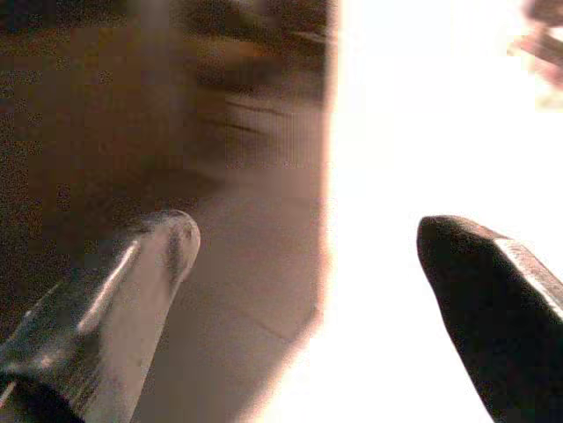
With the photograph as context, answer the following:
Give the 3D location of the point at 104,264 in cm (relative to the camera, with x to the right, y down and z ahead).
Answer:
(-3.2, 1.0, 6.4)

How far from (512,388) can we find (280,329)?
0.877m

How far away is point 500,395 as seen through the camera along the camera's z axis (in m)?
0.068

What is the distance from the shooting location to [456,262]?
83 mm

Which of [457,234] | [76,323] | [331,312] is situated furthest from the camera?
[331,312]

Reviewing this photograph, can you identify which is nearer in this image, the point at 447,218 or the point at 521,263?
the point at 521,263

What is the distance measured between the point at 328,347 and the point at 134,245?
846 millimetres

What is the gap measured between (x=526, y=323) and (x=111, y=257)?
7.5 cm

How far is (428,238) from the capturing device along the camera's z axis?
97 millimetres

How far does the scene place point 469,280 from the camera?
3.05 inches

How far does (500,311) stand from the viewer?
0.068 meters

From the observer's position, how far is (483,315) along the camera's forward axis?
2.86 inches

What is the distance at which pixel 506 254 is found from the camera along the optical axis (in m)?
0.071

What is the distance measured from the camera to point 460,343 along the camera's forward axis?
0.264 ft

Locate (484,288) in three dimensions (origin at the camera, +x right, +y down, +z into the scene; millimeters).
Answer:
(41, 16, 72)

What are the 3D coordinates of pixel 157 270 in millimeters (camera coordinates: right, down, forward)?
(-27, 14, 78)

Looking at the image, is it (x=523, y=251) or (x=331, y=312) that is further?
(x=331, y=312)

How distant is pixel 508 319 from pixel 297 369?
879 millimetres

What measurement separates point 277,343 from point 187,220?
2.773ft

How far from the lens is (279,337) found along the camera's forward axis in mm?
882

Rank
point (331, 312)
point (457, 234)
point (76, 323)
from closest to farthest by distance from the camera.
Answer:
point (76, 323) < point (457, 234) < point (331, 312)
